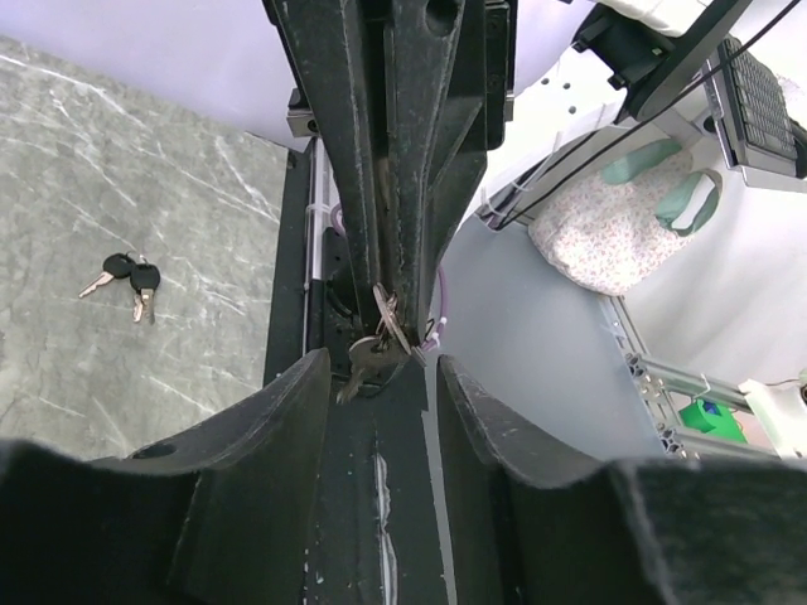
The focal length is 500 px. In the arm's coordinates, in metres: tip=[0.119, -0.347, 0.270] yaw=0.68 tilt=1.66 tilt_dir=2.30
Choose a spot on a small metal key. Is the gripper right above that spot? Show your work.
Small metal key: pixel (373, 353)
Spot straight below the gripper: (382, 364)
Error right in the picture ~ -0.010 m
Error up in the picture ~ -0.010 m, ignoring height (the point only appears above the landing spot because of the viewpoint)
Picture right, in the arm's axes = (cos(yaw), sin(yaw)) = (cos(0.68), sin(0.68)) = (0.778, 0.629)
Picture up, in the arm's axes = (-sin(yaw), cos(yaw)) = (-0.629, 0.778)
Move = error right * picture right + error up * picture up = -0.010 * (0.778, 0.629) + (-0.010) * (-0.629, 0.778) = (-0.001, -0.014) m
Goal = tip + move = (0.119, -0.347) + (-0.001, -0.014) = (0.118, -0.361) m
Length of the move = sqrt((-0.001)**2 + (-0.014)**2) = 0.014 m
Lined up (within 0.02 m)? 0.014 < 0.02, so yes
